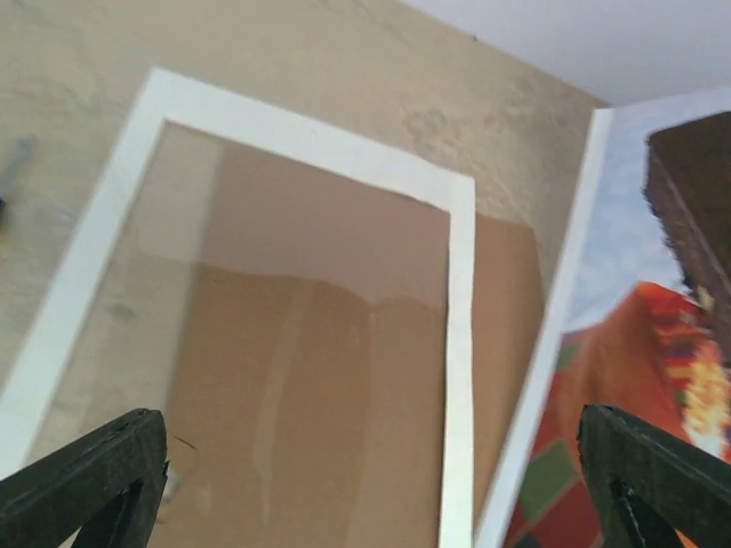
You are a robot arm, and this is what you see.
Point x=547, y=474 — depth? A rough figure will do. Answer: 32 centimetres
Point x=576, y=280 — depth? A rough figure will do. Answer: 37 centimetres
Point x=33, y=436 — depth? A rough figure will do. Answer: 25 centimetres
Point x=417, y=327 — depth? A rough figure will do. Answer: 36 centimetres
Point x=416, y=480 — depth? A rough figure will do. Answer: 31 centimetres
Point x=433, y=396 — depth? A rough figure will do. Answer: 34 centimetres
